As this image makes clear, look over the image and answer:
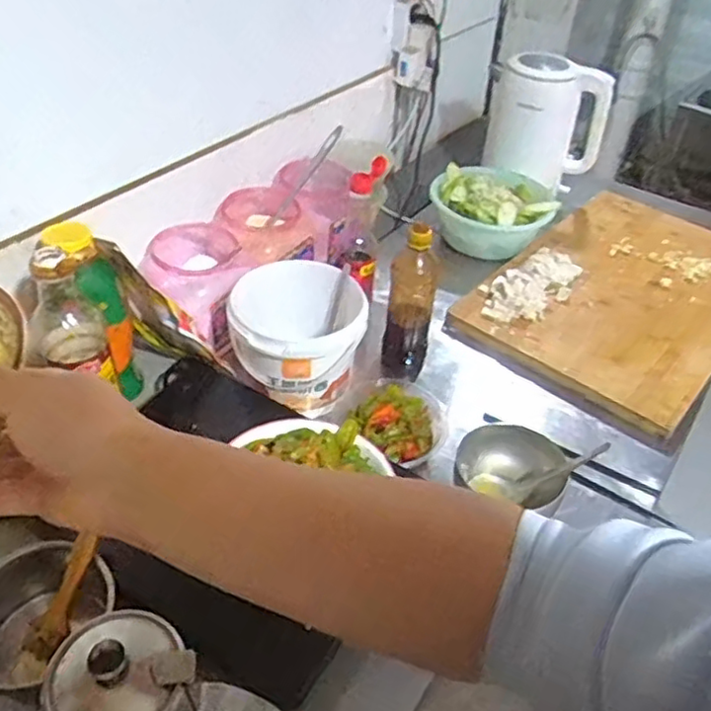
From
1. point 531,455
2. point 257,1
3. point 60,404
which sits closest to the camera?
point 60,404

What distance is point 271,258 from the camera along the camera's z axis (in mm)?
978

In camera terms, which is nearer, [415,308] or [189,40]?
[415,308]

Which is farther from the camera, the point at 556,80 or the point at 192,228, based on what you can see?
the point at 556,80

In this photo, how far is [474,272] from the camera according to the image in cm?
119.7

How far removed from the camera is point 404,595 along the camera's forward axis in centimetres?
33.4

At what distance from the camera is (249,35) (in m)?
1.40

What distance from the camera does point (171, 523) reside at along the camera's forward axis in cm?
32.0

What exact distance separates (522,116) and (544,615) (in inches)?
43.82

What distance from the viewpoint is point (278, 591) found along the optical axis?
33.1cm

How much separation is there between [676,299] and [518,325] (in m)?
0.31

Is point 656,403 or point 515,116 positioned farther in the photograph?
point 515,116

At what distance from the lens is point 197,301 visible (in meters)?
0.90

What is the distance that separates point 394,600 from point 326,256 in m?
0.78

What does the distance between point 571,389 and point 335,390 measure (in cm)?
33.3

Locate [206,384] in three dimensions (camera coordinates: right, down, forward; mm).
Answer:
(-176, 35, 799)

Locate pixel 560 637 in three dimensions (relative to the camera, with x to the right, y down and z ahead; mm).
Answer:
(90, 124, 296)

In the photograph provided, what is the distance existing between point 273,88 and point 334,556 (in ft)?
4.46

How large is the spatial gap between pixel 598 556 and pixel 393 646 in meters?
0.11

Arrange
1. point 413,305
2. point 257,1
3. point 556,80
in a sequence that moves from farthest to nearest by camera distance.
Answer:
point 257,1 → point 556,80 → point 413,305

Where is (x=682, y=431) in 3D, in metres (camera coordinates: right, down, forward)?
(0.432, 0.100, 0.889)

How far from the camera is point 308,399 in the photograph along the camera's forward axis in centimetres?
85.9

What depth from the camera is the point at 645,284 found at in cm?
110.2
